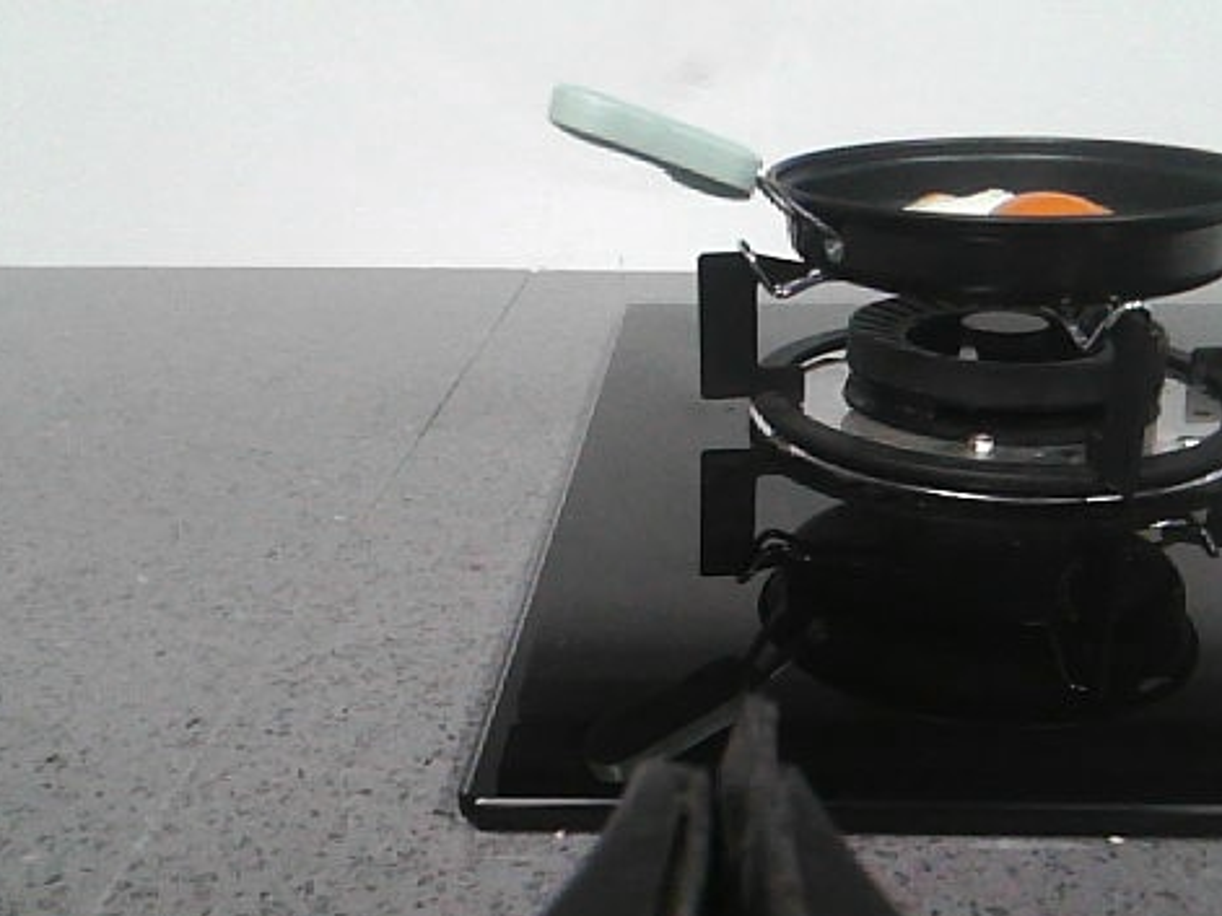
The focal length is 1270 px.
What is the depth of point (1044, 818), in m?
0.251
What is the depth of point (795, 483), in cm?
41.0
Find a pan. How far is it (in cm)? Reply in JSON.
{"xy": [1176, 232], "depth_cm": 35.9}
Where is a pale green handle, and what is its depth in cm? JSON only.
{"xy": [696, 156], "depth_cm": 35.2}
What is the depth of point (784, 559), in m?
0.358
